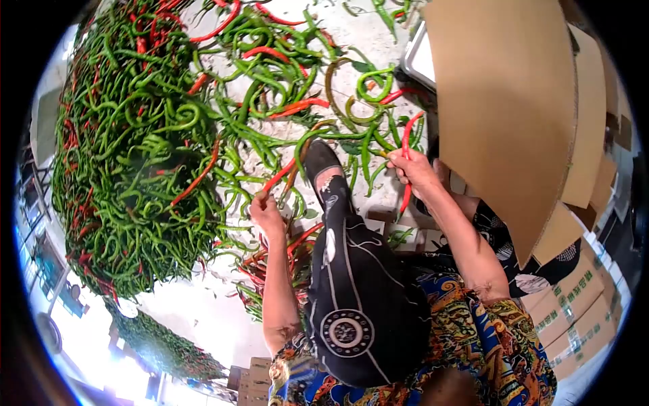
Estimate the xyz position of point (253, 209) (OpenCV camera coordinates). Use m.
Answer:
(-0.183, 0.011, 0.471)

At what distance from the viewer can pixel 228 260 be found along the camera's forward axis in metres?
0.710

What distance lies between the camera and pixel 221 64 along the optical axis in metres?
0.360

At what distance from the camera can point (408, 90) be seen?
417 mm

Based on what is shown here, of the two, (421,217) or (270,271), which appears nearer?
(270,271)

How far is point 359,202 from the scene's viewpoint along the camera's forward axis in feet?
1.913

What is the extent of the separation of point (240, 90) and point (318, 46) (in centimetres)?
21.1

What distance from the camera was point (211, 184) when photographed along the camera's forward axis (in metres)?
0.521

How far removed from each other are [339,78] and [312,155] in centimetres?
19.4

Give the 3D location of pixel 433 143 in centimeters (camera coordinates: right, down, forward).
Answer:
(27.1, -16.4, 48.4)

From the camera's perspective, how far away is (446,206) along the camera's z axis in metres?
0.328

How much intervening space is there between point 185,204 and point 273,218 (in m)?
0.307

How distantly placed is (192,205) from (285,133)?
0.356m

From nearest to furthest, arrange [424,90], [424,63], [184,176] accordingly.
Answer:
[424,63], [424,90], [184,176]

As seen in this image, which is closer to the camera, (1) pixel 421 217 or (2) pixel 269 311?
(2) pixel 269 311

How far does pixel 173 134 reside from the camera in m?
0.396

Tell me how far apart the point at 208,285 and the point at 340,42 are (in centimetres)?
104.6

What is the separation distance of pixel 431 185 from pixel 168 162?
58.6cm

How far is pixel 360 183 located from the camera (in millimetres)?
551

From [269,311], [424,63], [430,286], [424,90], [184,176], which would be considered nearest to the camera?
[430,286]

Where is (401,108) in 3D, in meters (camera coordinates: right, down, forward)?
(0.171, -0.235, 0.444)

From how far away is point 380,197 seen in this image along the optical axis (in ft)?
1.896

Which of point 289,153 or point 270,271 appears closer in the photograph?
point 270,271
